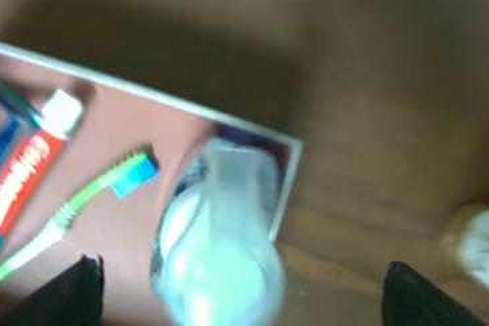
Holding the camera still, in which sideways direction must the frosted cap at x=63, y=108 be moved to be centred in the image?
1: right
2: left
1
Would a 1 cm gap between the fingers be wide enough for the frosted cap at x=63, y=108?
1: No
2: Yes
1
